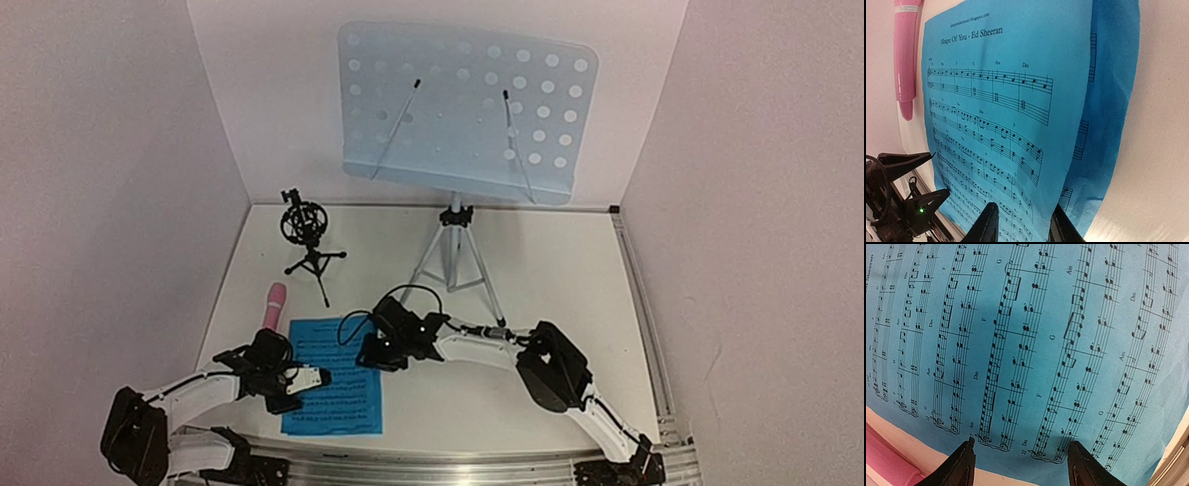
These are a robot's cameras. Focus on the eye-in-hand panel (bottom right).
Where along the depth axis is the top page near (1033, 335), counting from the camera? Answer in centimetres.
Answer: Maybe 8.4 cm.
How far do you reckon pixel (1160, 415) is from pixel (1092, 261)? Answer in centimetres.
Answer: Just about 9.7 cm.
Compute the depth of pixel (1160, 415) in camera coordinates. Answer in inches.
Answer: Depth: 3.0 in.
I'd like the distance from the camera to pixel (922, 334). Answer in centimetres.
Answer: Depth: 9.6 cm.
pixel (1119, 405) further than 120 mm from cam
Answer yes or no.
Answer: No
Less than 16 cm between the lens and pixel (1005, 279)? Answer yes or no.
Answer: Yes
